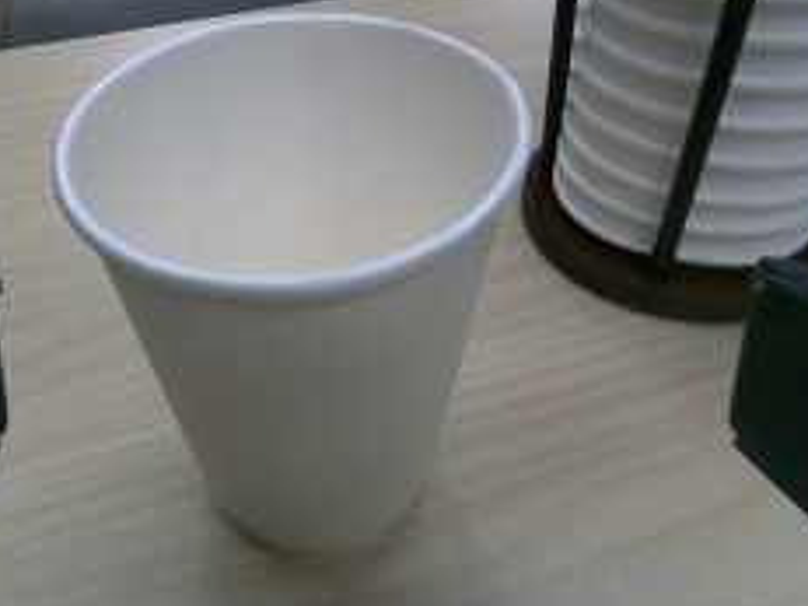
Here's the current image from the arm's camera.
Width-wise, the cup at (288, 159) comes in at 2.9 in.
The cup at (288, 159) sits 7.3 in from the camera.
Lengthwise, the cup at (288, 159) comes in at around 4.0 in.
